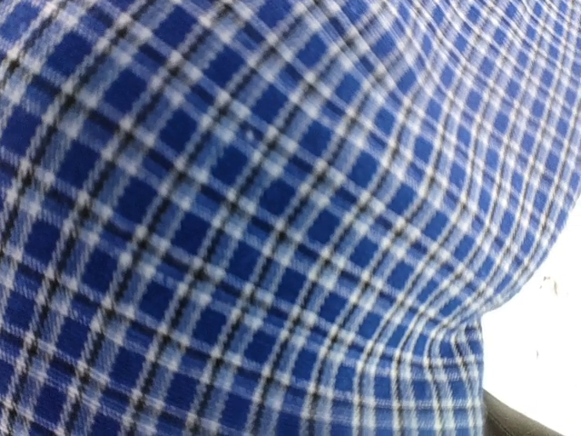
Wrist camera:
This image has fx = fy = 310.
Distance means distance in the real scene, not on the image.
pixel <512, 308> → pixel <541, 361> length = 52 mm
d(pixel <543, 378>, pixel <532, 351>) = 29 mm
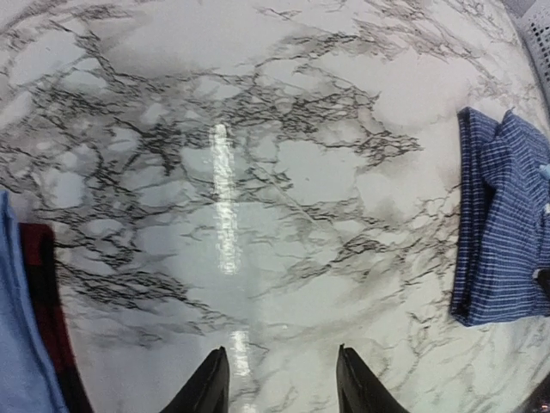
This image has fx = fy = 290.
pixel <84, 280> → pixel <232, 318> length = 90 mm
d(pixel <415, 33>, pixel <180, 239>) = 281 mm
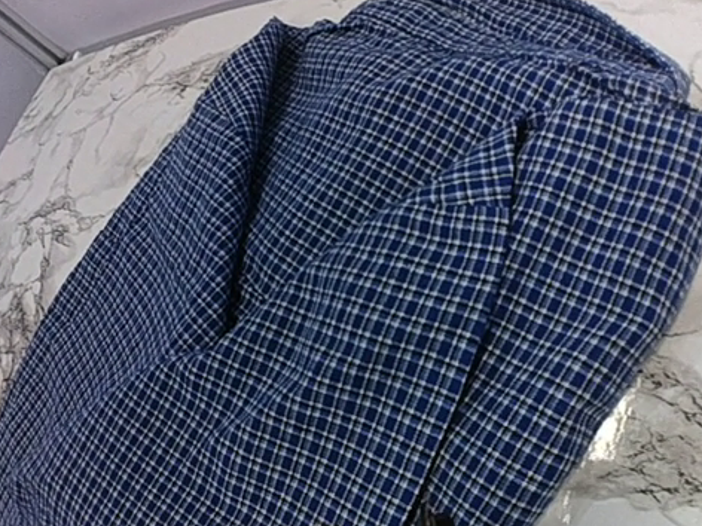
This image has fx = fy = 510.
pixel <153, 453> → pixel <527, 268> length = 155 mm
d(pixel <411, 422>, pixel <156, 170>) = 220 mm
